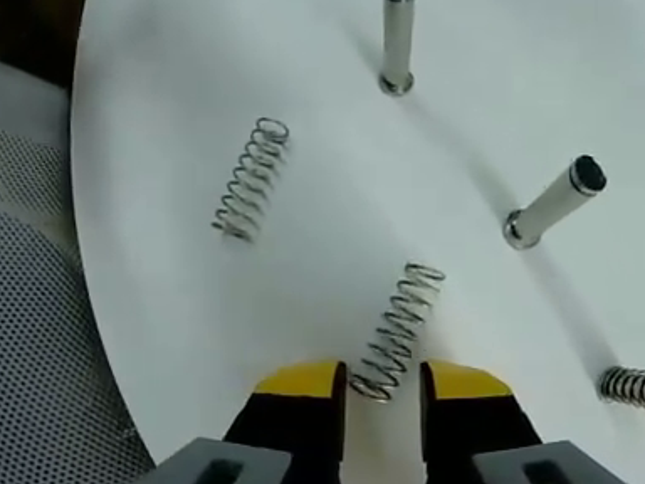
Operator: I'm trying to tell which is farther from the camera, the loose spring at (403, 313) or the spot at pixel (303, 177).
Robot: the spot at pixel (303, 177)
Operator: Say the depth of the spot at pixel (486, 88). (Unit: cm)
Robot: 14.7 centimeters
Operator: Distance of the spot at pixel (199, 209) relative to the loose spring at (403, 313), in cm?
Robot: 9.9 centimeters
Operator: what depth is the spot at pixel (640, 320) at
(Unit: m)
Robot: 0.108 meters
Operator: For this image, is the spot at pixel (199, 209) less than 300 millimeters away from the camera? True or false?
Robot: true
